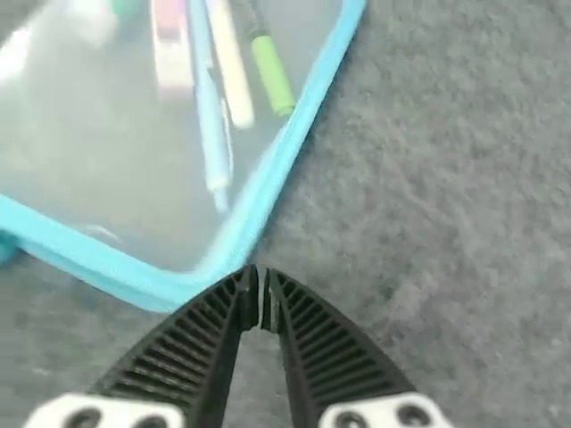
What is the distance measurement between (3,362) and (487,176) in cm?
24.6

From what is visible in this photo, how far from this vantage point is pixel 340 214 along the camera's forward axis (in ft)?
0.66

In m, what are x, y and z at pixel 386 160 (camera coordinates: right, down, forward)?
(0.051, -0.029, 0.218)

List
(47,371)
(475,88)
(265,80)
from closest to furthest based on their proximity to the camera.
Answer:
(47,371), (265,80), (475,88)

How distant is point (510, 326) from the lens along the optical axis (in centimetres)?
20.6

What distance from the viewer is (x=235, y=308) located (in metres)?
0.11

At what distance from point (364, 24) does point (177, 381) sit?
0.23 meters

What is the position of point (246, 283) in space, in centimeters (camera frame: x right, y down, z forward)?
(-1.4, 2.1, 12.0)

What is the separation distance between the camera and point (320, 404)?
3.18 inches

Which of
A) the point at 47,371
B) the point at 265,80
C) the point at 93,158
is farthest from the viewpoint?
the point at 265,80

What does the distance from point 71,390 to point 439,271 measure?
0.17 meters

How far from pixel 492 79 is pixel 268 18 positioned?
144 millimetres

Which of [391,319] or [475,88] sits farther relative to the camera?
[475,88]

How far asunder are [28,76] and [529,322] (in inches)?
10.74

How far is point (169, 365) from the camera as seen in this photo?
0.09 meters

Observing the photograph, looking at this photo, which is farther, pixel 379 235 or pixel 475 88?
pixel 475 88

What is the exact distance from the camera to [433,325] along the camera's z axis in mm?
195

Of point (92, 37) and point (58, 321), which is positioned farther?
point (92, 37)

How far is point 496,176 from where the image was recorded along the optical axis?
234 millimetres

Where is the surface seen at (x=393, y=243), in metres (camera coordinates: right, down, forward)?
(0.050, 0.015, 0.203)

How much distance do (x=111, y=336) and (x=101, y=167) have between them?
0.07 metres

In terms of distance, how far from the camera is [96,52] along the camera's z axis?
197mm

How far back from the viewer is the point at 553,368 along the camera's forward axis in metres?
0.20
